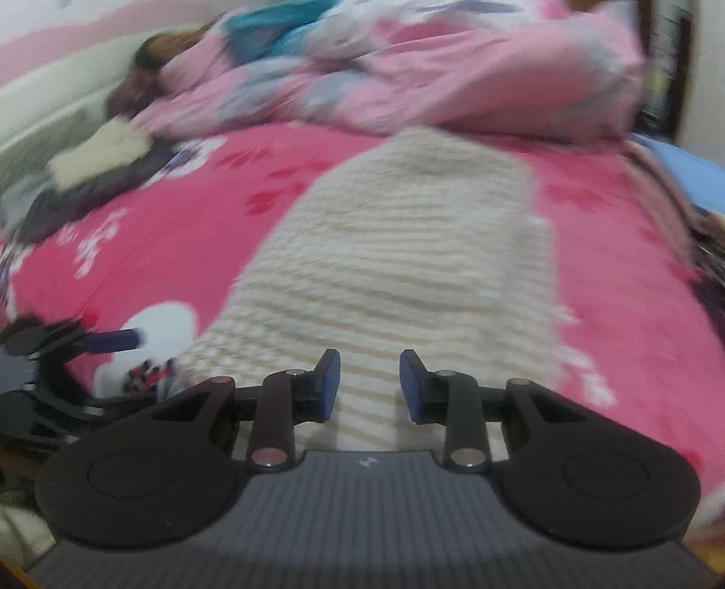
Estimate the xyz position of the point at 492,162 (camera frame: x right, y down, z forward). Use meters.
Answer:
(0.106, -0.108, 0.262)

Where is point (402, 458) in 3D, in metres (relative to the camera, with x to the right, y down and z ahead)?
(0.007, 0.033, 0.060)

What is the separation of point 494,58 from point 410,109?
192 millimetres

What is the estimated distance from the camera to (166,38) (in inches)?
34.19

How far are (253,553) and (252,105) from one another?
885 millimetres

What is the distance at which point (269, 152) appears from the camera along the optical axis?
2.093 ft

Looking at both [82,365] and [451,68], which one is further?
[451,68]

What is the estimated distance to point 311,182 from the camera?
512mm

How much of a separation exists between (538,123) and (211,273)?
2.080 ft

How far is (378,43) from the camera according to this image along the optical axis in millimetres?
666

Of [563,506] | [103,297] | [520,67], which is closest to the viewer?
[563,506]

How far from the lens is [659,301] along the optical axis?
11.08 inches

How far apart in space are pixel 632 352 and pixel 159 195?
0.735m

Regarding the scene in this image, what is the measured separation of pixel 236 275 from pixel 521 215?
11.12 inches

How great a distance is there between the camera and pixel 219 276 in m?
0.343

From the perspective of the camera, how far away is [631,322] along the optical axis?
0.260 m

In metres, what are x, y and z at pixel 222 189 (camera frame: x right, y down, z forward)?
(-0.246, -0.167, 0.517)

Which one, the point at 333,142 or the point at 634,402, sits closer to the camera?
the point at 634,402

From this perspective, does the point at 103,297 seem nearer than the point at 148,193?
Yes

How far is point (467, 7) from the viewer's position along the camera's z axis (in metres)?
0.553

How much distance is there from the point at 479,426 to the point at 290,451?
0.041 meters

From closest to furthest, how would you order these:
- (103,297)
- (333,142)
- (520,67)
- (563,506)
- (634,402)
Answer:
(563,506), (634,402), (103,297), (520,67), (333,142)

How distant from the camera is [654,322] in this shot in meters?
0.259
